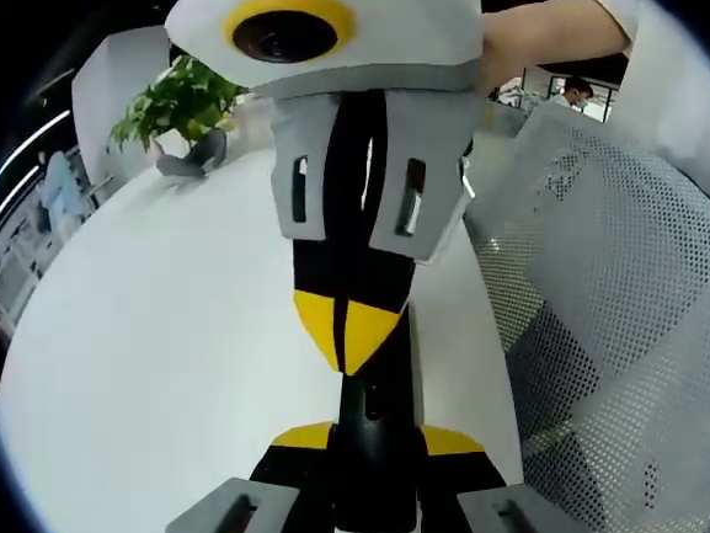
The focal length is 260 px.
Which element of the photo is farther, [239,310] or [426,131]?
[239,310]

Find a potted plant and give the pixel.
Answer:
(182,102)

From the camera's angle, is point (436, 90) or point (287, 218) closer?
point (436, 90)

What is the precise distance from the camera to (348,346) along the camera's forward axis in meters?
0.116

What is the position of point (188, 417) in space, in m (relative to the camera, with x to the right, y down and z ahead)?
(-0.113, 0.094, 0.124)

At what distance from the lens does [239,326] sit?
177 mm

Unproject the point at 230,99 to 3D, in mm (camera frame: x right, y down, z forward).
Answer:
(-285, -381, 446)

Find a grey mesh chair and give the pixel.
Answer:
(625, 312)

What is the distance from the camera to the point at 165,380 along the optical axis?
143mm

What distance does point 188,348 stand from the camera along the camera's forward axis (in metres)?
0.164

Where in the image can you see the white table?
(158, 348)

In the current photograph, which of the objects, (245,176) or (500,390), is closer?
(500,390)

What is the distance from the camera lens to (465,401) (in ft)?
0.407

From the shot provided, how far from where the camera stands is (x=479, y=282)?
192 mm

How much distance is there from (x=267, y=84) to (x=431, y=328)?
164 millimetres

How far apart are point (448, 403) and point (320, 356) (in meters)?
0.083

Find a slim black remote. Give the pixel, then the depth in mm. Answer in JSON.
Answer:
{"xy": [375, 472], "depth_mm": 86}

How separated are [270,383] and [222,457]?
5.9 cm

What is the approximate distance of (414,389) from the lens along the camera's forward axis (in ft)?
0.441

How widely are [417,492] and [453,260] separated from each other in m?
0.181

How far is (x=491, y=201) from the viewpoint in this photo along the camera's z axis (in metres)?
0.238
